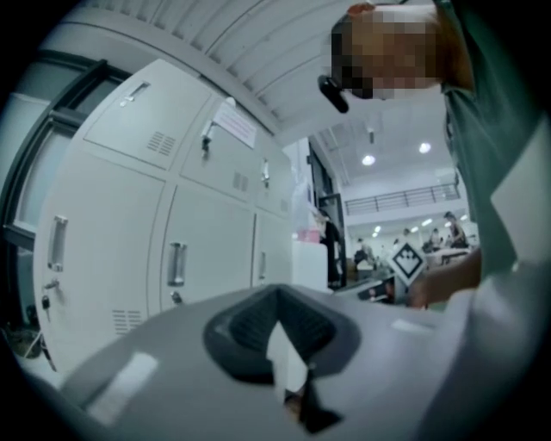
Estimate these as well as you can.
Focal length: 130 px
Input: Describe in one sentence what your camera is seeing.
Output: A fisheye view past a dark gripper shows a bank of pale metal storage units on the left, a person in a green top leaning in on the right, and a bright, busy room in the background.
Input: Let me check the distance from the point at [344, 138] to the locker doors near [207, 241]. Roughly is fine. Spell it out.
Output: five hundred twenty-seven centimetres
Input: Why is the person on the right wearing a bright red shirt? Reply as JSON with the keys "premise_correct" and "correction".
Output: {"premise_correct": false, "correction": "The person's shirt is green, not bright red."}
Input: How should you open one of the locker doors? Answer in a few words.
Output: Grip its handle and pull gently.
